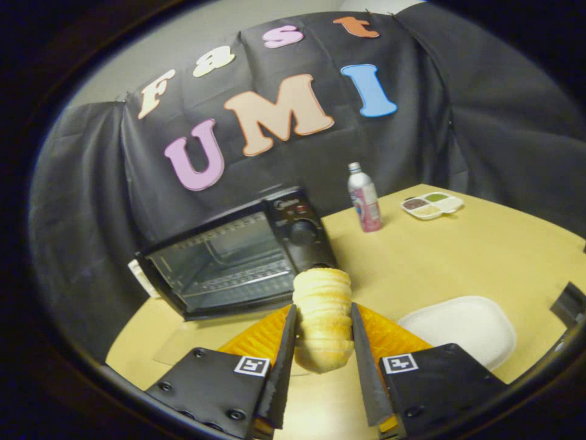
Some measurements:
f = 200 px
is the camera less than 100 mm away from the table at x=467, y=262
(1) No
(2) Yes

1

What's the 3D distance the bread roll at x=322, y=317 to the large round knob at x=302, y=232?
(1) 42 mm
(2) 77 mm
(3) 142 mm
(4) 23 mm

3

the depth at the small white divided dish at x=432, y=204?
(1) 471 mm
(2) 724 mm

1

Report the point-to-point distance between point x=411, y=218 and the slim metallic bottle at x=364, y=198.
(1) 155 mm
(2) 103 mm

1

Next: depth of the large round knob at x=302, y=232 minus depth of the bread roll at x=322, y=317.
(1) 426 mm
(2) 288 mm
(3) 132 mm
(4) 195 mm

3

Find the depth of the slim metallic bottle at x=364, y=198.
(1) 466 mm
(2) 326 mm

1

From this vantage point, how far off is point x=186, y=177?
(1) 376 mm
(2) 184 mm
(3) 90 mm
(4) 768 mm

4

